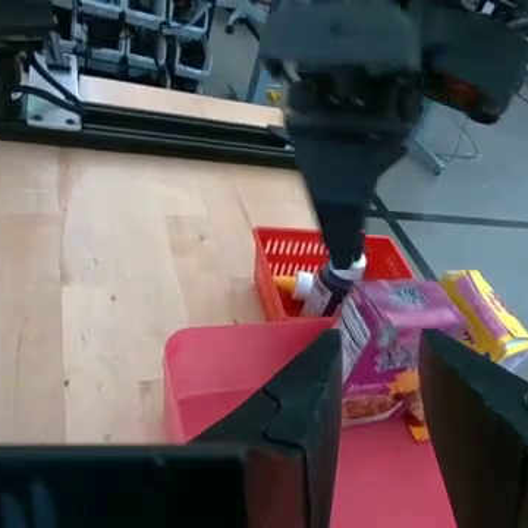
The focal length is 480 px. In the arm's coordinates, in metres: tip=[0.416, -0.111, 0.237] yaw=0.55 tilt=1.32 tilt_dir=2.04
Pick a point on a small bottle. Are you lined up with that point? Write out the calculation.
Small bottle: pixel (333, 282)
Going straight down, the gripper lands: below the picture
Gap right in the picture: about 0.038 m
Gap up in the picture: about 0.221 m
Picture right, in the arm's axes = (cos(yaw), sin(yaw)) = (cos(0.55), sin(0.55)) = (0.853, 0.523)
Picture up, in the arm's axes = (-sin(yaw), cos(yaw)) = (-0.523, 0.853)
Move = gap right * picture right + gap up * picture up = 0.038 * (0.853, 0.523) + 0.221 * (-0.523, 0.853) = (-0.083, 0.208) m
Target = tip + move = (0.416, -0.111) + (-0.083, 0.208) = (0.333, 0.097) m
Distance to move = sqrt((-0.083)^2 + 0.208^2) = 0.224 m
Lined up (within 0.02 m)? 0.224 >= 0.02, so no
